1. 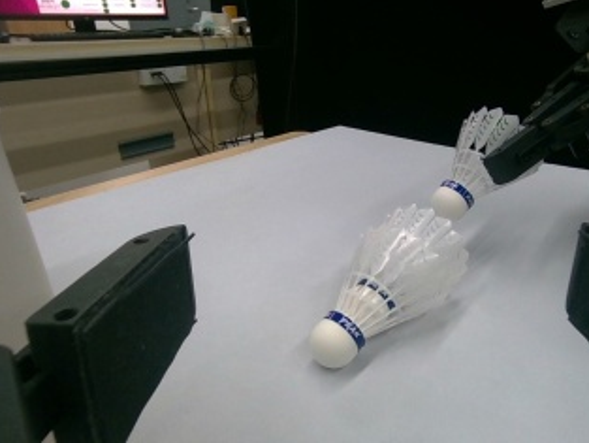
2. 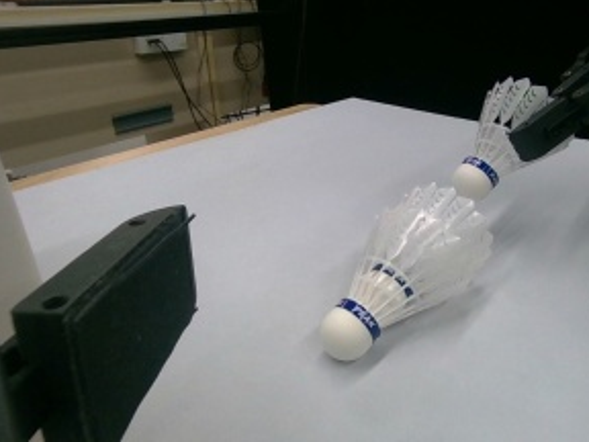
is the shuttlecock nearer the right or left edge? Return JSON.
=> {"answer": "right"}
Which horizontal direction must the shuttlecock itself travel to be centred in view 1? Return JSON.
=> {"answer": "left"}
